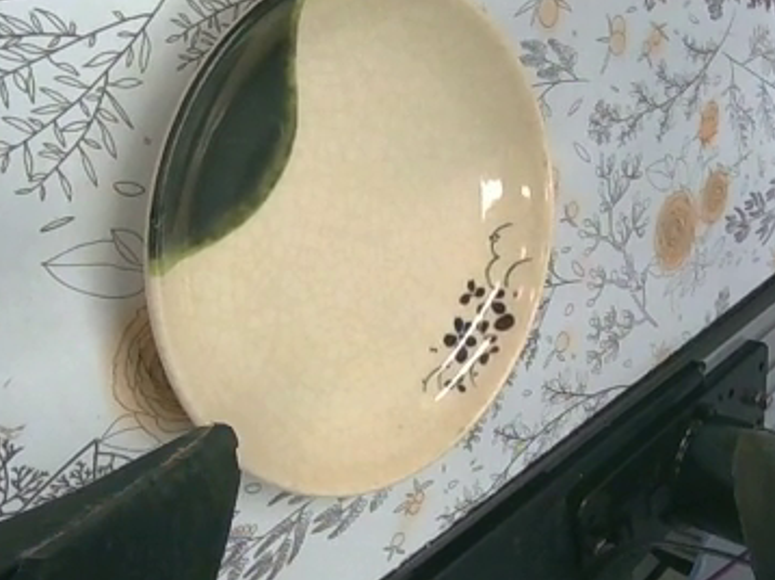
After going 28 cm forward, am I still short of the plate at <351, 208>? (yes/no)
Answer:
no
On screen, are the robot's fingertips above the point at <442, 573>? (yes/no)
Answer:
yes
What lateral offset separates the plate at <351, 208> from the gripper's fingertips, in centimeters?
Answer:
4.1 cm left
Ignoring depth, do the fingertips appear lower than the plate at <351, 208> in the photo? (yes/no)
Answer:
yes
